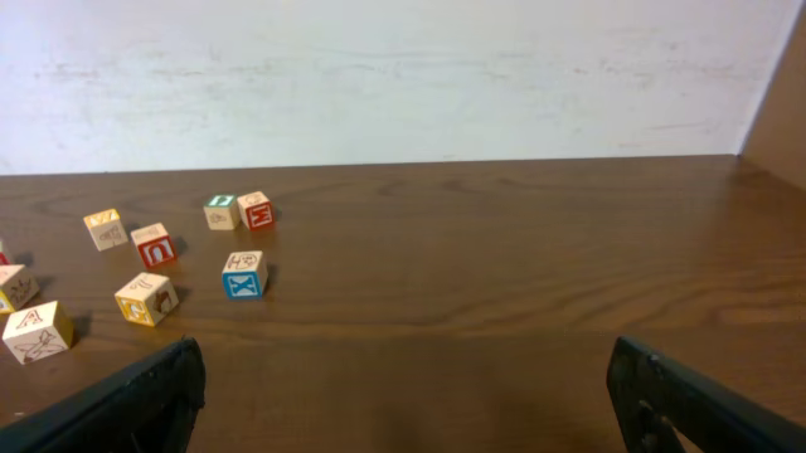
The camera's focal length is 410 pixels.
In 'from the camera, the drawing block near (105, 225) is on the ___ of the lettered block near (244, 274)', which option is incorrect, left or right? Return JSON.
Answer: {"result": "right"}
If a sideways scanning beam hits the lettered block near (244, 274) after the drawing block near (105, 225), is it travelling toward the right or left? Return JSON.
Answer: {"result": "right"}
